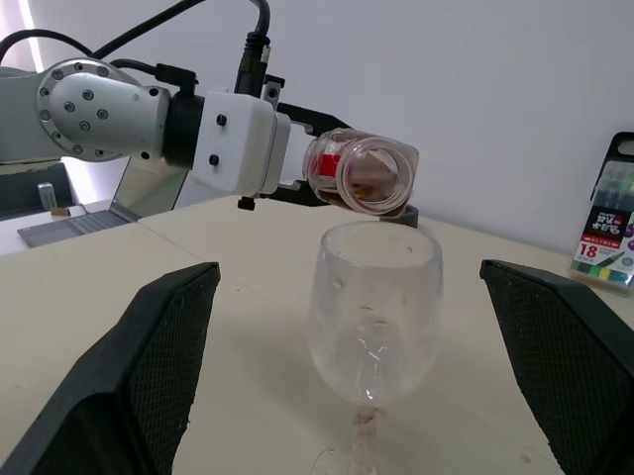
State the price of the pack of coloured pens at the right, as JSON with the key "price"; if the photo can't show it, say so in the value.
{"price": "can't tell from the photo"}
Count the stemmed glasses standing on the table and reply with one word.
One
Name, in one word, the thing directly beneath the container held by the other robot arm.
Glass
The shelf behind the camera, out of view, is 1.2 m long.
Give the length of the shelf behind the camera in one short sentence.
The shelf behind the camera is 1.2 m long.
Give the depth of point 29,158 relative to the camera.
22.0 centimetres.
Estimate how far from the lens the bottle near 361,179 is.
21.0 centimetres.
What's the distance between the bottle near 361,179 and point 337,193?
1.7 centimetres.
